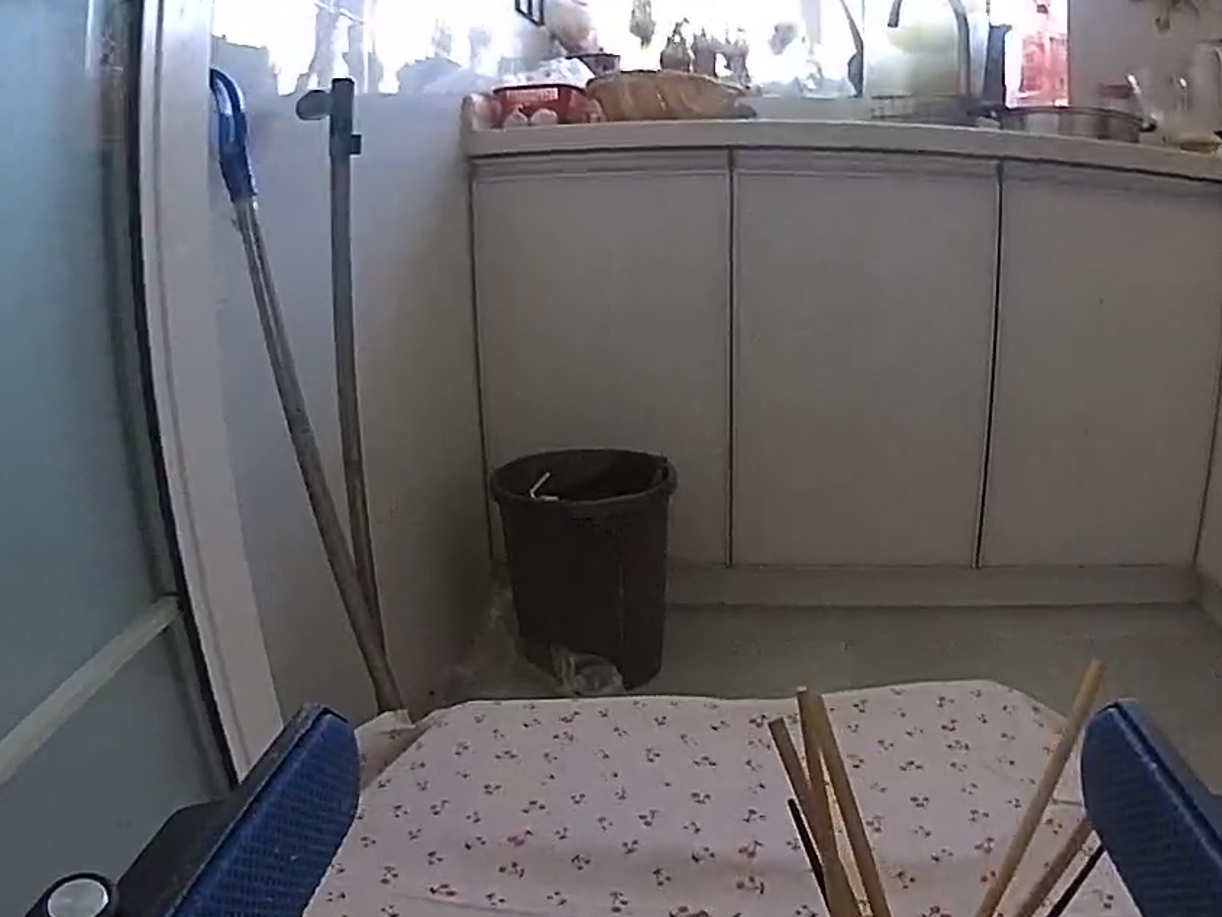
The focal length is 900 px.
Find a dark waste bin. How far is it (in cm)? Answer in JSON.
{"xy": [584, 516], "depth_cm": 111.2}
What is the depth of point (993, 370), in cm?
132.0
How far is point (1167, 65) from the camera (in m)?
1.618
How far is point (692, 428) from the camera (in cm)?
137.2
